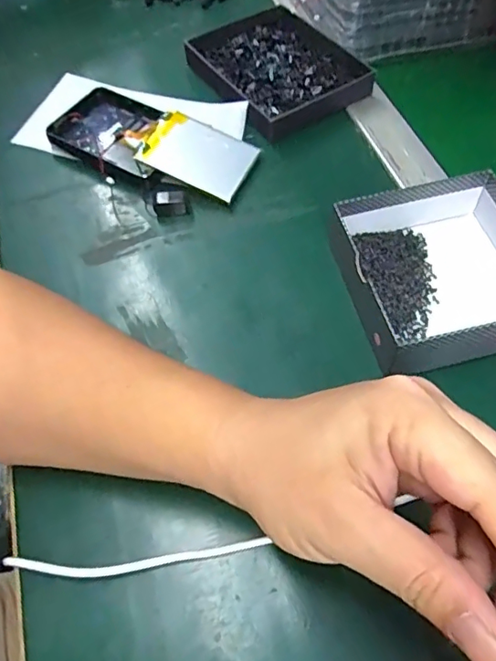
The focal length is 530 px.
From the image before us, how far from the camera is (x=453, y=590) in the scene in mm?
172

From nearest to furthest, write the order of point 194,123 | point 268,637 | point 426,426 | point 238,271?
1. point 426,426
2. point 268,637
3. point 238,271
4. point 194,123

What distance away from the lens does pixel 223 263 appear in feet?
1.201

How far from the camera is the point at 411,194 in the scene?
346 mm

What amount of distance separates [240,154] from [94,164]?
0.114 meters

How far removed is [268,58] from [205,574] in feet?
1.382

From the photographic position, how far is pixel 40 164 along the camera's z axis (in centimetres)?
42.1

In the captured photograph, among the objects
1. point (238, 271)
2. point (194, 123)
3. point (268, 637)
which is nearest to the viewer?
point (268, 637)

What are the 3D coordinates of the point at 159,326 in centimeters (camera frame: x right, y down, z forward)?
(-5.7, -0.3, 34.1)

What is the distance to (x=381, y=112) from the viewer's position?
1.462 feet

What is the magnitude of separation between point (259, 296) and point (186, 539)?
15.3 cm

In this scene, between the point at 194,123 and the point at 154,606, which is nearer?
the point at 154,606

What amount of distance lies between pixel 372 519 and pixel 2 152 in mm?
401

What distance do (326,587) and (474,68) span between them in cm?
51.6

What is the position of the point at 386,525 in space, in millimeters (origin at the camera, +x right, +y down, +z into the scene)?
(48, 67, 189)

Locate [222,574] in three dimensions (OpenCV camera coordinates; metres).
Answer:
(-0.012, 0.119, 0.270)

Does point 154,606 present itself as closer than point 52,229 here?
Yes

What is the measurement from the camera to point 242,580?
26.9 centimetres

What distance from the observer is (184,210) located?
1.268 feet

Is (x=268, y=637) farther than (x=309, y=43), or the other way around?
(x=309, y=43)

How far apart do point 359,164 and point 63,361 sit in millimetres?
274

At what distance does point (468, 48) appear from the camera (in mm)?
503

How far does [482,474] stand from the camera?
0.571 ft
